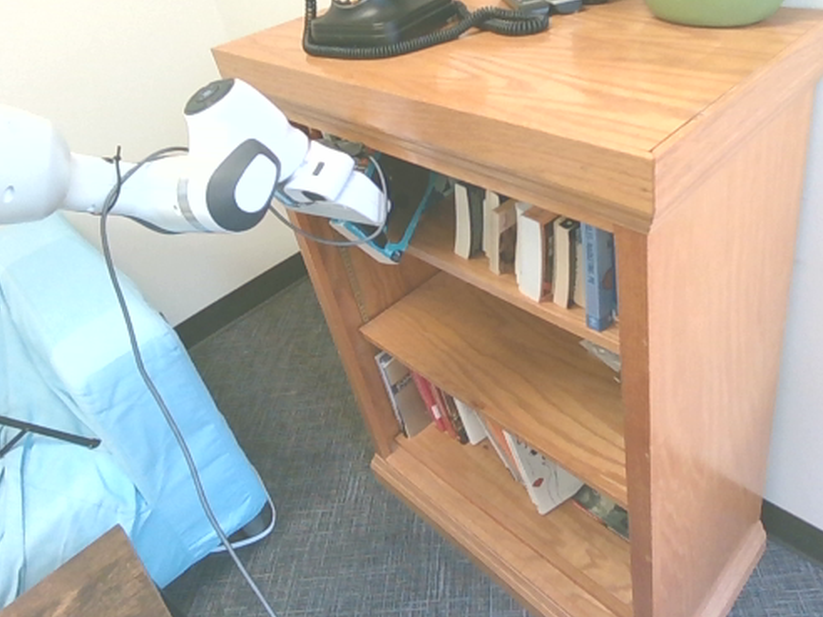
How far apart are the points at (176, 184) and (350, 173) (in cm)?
19.9
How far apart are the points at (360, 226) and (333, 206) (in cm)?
6.7
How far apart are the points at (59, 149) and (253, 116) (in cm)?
21.9
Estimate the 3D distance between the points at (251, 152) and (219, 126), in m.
0.044
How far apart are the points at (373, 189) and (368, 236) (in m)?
0.129
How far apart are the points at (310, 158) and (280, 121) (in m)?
0.062
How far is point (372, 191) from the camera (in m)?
0.849
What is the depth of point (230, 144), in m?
0.738
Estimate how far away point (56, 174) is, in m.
0.571
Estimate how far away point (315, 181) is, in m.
0.821
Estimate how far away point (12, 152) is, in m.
0.536
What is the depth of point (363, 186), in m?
0.841
